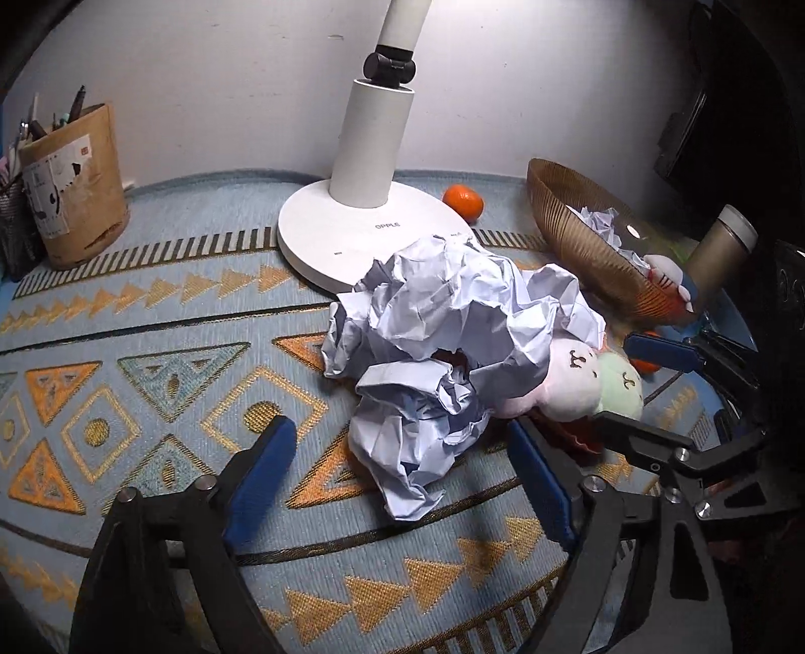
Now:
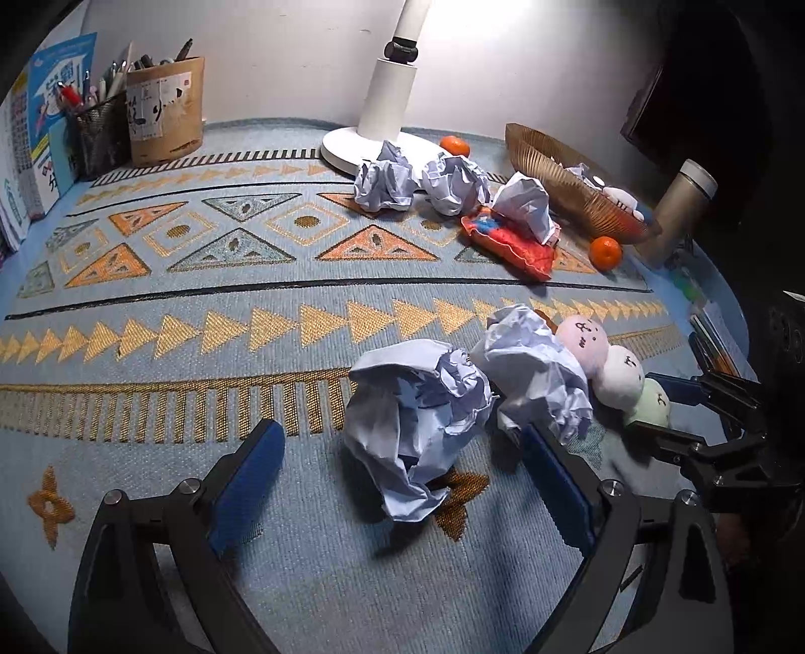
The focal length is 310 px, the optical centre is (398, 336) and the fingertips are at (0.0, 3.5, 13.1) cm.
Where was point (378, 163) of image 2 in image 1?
[360, 307]
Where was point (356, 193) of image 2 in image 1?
[328, 352]
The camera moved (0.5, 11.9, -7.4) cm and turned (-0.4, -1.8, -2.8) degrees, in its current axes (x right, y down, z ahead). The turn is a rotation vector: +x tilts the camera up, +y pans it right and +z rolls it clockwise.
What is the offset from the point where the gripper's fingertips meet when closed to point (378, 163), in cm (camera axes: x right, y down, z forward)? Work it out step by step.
Match in image 1: (360, 307)
Lens distortion: too large to triangulate
Depth: about 20.6 cm
Right of the camera: about -1.5 cm
Down from the camera: about -12.9 cm
From the fingertips = (right, down, depth) - fingertips = (-1.5, -12.9, 20.6) - (0.0, 3.5, 13.1) = (-1.5, -16.4, 7.5) cm
Between the fingers? no
